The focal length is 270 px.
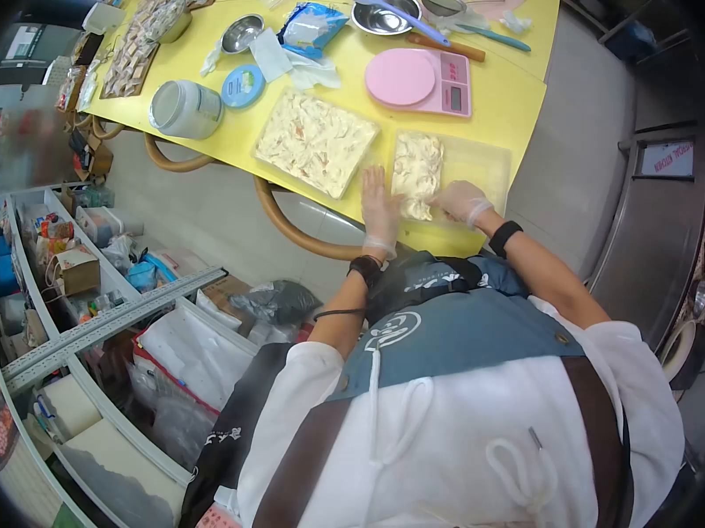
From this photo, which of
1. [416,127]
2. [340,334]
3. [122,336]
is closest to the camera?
[340,334]

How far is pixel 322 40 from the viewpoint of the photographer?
449 millimetres

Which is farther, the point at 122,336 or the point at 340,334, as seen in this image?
the point at 122,336

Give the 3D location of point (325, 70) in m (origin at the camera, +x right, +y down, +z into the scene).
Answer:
(-0.058, -0.426, 0.482)

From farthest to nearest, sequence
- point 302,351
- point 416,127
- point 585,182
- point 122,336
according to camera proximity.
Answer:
point 585,182
point 122,336
point 416,127
point 302,351

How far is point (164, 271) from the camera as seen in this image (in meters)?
1.235

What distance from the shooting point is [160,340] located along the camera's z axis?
83.6 cm

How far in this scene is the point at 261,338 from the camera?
4.065 ft

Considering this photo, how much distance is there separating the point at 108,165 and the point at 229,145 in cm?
234.8

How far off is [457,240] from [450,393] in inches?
15.75

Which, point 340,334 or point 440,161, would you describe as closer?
point 340,334

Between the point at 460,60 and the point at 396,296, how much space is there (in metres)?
0.506

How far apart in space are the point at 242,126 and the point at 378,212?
0.417 meters

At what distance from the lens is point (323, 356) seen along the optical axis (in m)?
0.308

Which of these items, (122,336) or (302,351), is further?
(122,336)

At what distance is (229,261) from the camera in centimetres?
158.2

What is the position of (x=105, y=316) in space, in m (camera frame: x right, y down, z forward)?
(-1.007, 0.216, 0.739)

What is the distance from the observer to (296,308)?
1.322m

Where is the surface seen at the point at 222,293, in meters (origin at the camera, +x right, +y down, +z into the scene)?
(-0.697, 0.157, 1.326)

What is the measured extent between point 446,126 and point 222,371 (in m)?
1.092

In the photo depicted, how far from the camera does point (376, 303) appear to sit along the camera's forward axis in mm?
411

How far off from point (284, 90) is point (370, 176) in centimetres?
29.0

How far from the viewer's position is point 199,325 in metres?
1.056
